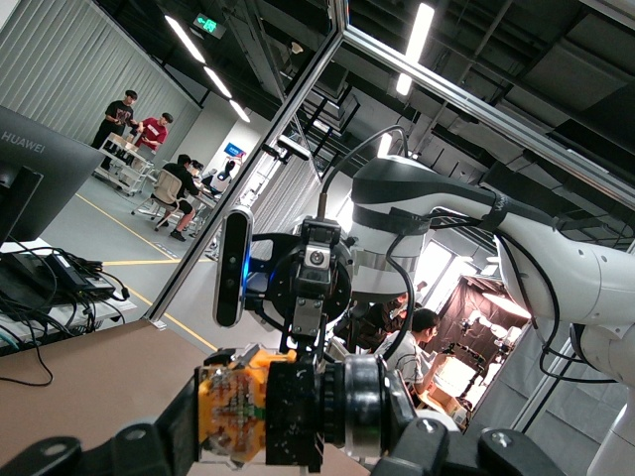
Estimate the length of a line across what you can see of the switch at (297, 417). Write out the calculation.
Real size ≈ 1.8 cm
Edges: (266, 417), (318, 417)
Size in the image = 318 - 266 = 52 px
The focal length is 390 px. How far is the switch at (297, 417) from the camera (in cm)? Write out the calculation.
Depth = focal length · real size / size in the image = 390 · 1.8 / 52 = 13.5 cm
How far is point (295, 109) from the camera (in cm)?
122.5
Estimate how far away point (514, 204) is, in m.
0.451
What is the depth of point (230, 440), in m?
0.130
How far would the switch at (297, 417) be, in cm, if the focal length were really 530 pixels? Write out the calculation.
Depth = focal length · real size / size in the image = 530 · 1.8 / 52 = 18.3 cm
